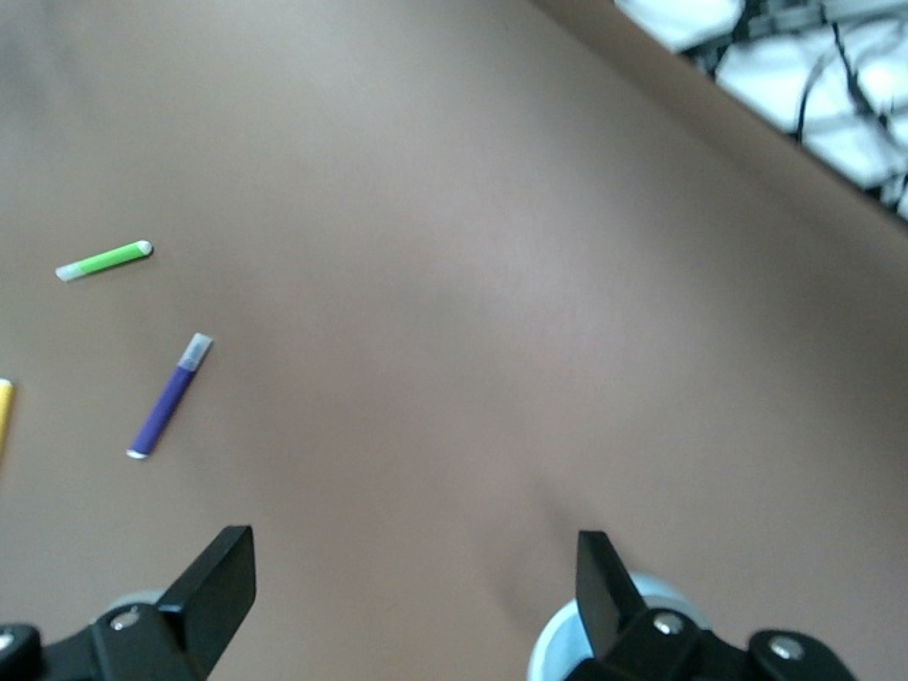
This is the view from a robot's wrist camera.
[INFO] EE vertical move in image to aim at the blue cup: Down
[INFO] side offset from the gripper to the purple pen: Left by 260 millimeters
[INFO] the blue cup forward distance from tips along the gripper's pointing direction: 99 millimeters
